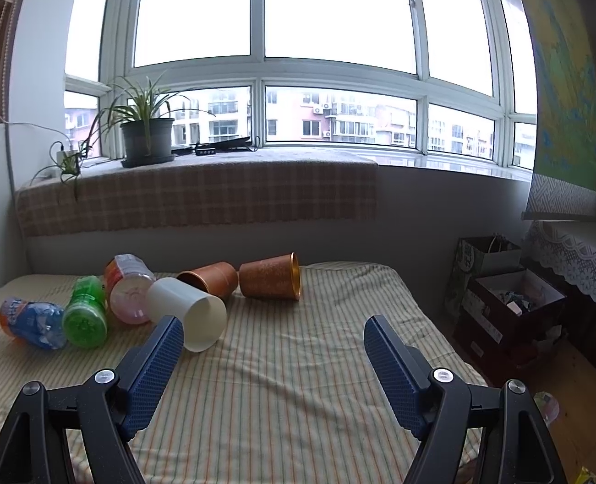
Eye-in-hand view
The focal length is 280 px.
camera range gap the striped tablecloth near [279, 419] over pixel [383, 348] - 0.136 m
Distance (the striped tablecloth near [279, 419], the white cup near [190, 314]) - 0.157 m
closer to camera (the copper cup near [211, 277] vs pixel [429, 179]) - The copper cup near [211, 277]
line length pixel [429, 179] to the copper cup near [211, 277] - 0.562 m
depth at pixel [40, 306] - 0.250 m
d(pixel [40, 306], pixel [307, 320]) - 0.379 m
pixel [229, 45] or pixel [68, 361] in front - Pixel [68, 361]
